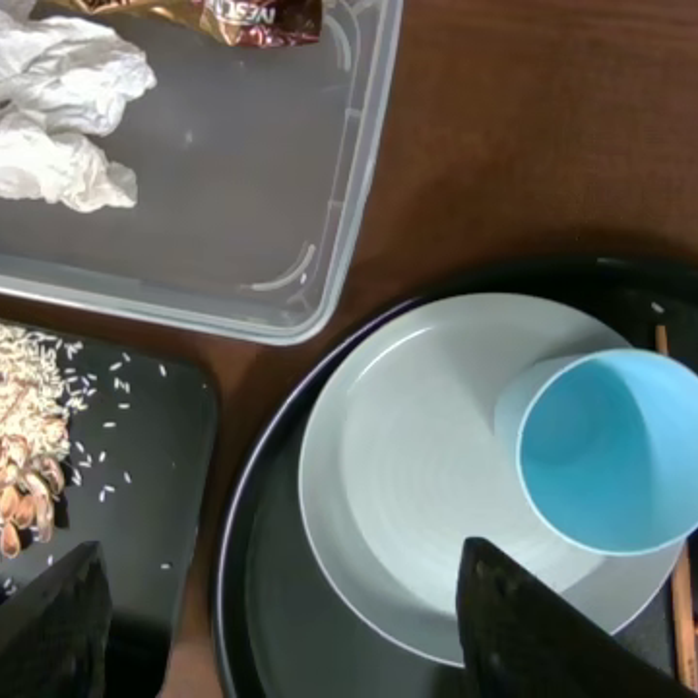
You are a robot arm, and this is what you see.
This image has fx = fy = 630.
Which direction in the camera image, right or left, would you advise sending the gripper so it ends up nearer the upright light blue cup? right
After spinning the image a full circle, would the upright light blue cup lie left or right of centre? right
